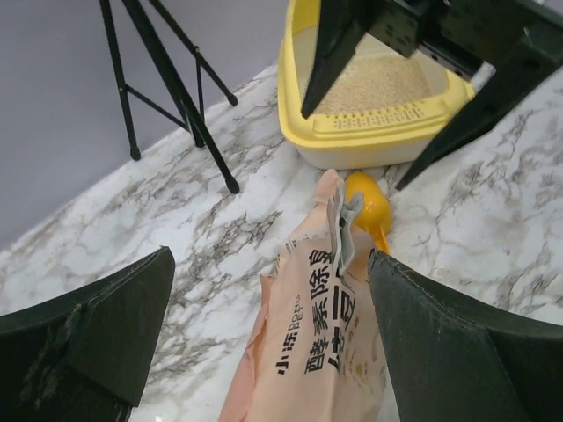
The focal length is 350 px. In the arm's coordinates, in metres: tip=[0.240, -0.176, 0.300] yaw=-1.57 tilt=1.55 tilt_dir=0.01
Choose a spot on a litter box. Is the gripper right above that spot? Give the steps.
Litter box: pixel (385, 134)
Spot straight below the gripper: (307, 346)
Gap right in the picture ~ 0.107 m
Gap up in the picture ~ 0.294 m
Picture right, in the arm's axes = (cos(yaw), sin(yaw)) = (cos(-1.57), sin(-1.57)) = (0.001, -1.000)
Picture up, in the arm's axes = (-sin(yaw), cos(yaw)) = (1.000, 0.001)
Move = gap right * picture right + gap up * picture up = 0.107 * (0.001, -1.000) + 0.294 * (1.000, 0.001) = (0.294, -0.107) m
New position = tip + move = (0.240, -0.176) + (0.294, -0.107) = (0.534, -0.283) m
Distance to move = sqrt(0.294**2 + (-0.107)**2) = 0.313 m
Lined up (within 0.02 m)? 0.313 >= 0.02, so no
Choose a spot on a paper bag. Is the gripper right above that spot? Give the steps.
Paper bag: pixel (311, 365)
Spot straight below the gripper: (307, 346)
Gap right in the picture ~ 0.003 m
Gap up in the picture ~ -0.015 m
Picture right, in the arm's axes = (cos(yaw), sin(yaw)) = (cos(-1.57), sin(-1.57)) = (0.001, -1.000)
Picture up, in the arm's axes = (-sin(yaw), cos(yaw)) = (1.000, 0.001)
Move = gap right * picture right + gap up * picture up = 0.003 * (0.001, -1.000) + (-0.015) * (1.000, 0.001) = (-0.015, -0.003) m
New position = tip + move = (0.240, -0.176) + (-0.015, -0.003) = (0.225, -0.179) m
Distance to move = sqrt((-0.015)**2 + (-0.003)**2) = 0.015 m
Lined up (within 0.02 m)? 0.015 < 0.02, so yes
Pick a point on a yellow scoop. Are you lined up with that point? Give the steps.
Yellow scoop: pixel (374, 220)
Spot straight below the gripper: (307, 346)
Gap right in the picture ~ 0.077 m
Gap up in the picture ~ 0.195 m
Picture right, in the arm's axes = (cos(yaw), sin(yaw)) = (cos(-1.57), sin(-1.57)) = (0.001, -1.000)
Picture up, in the arm's axes = (-sin(yaw), cos(yaw)) = (1.000, 0.001)
Move = gap right * picture right + gap up * picture up = 0.077 * (0.001, -1.000) + 0.195 * (1.000, 0.001) = (0.195, -0.077) m
New position = tip + move = (0.240, -0.176) + (0.195, -0.077) = (0.435, -0.253) m
Distance to move = sqrt(0.195**2 + (-0.077)**2) = 0.210 m
Lined up (within 0.02 m)? 0.210 >= 0.02, so no
